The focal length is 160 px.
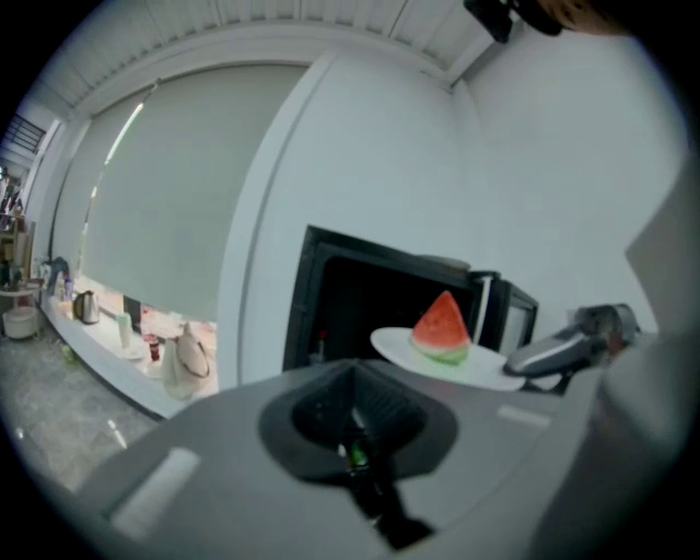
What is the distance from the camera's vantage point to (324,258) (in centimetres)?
21.8

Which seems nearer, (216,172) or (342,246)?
(342,246)

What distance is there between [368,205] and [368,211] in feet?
0.093

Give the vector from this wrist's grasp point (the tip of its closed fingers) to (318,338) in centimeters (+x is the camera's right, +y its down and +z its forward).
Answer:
(-11.0, 12.6, 37.6)

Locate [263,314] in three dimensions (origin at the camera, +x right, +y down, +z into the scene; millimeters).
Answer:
(-320, 123, 547)

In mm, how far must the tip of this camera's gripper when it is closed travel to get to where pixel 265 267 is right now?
551

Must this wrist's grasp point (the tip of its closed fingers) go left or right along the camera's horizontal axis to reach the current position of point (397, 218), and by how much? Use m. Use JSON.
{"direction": "right", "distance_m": 0.181}

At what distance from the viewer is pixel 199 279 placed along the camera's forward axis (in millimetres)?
585

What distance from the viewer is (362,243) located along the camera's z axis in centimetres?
23.3

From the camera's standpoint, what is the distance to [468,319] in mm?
305

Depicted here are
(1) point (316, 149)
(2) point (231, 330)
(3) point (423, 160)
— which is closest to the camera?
(2) point (231, 330)

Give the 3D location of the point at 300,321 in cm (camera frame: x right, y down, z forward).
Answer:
(-6.9, 5.4, 21.1)

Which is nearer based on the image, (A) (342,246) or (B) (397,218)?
(A) (342,246)

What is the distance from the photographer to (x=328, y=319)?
528 mm

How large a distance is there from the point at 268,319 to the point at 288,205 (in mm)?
429

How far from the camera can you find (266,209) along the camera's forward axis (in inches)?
21.51

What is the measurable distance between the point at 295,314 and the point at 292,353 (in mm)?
56

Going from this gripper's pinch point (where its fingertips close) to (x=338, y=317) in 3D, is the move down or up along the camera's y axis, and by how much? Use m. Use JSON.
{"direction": "down", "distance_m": 0.071}

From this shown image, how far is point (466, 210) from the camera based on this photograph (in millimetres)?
738

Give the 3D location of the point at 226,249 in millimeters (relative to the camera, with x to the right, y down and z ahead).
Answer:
(-449, -110, 505)

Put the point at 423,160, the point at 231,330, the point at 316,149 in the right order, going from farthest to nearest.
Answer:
the point at 423,160 → the point at 316,149 → the point at 231,330

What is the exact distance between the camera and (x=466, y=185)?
731 millimetres

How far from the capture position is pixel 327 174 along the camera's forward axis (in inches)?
23.08

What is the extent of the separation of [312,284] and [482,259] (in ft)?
2.572

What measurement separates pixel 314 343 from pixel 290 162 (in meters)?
0.687

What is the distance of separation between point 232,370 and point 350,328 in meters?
0.490

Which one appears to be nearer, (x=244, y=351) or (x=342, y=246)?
(x=342, y=246)
